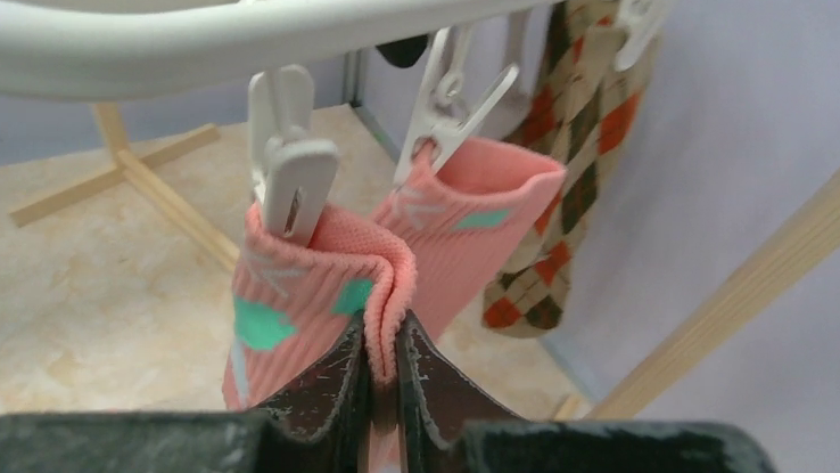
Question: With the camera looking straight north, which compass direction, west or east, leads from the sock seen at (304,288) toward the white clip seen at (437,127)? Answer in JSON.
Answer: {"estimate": "east"}

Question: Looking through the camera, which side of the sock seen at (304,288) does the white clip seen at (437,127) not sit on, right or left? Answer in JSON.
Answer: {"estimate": "left"}

